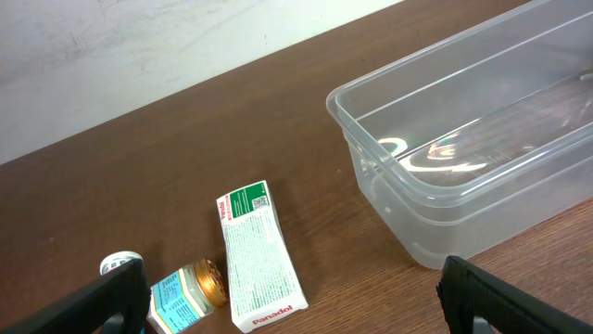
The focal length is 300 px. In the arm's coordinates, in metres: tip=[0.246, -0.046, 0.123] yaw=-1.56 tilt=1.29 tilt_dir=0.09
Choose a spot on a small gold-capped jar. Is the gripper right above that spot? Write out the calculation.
Small gold-capped jar: at (188, 288)
Where the gripper would land: below the picture
Offset right in the picture ≈ -0.102 m
Offset up in the picture ≈ 0.049 m
Picture right, in the arm's axes = (cos(yaw), sin(yaw)) = (cos(-1.56), sin(-1.56)) = (0.011, -1.000)
Picture up, in the arm's axes = (-sin(yaw), cos(yaw)) = (1.000, 0.011)
Move = offset right × picture right + offset up × picture up = -0.102 × (0.011, -1.000) + 0.049 × (1.000, 0.011) = (0.048, 0.103) m
Target = tip + move = (0.246, -0.046) + (0.048, 0.103) = (0.294, 0.057) m
Distance to move = √(0.048² + 0.103²) = 0.114 m
Lined up (within 0.02 m)? 0.114 ≥ 0.02, so no
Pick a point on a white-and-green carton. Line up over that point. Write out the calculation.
White-and-green carton: at (258, 255)
Where the gripper would land: below the picture
Offset right in the picture ≈ -0.057 m
Offset up in the picture ≈ 0.075 m
Picture right, in the arm's axes = (cos(yaw), sin(yaw)) = (cos(-1.56), sin(-1.56)) = (0.011, -1.000)
Picture up, in the arm's axes = (-sin(yaw), cos(yaw)) = (1.000, 0.011)
Move = offset right × picture right + offset up × picture up = -0.057 × (0.011, -1.000) + 0.075 × (1.000, 0.011) = (0.074, 0.058) m
Target = tip + move = (0.246, -0.046) + (0.074, 0.058) = (0.320, 0.012) m
Distance to move = √(0.074² + 0.058²) = 0.094 m
Lined up before the move (within 0.02 m)? 0.094 ≥ 0.02, so no
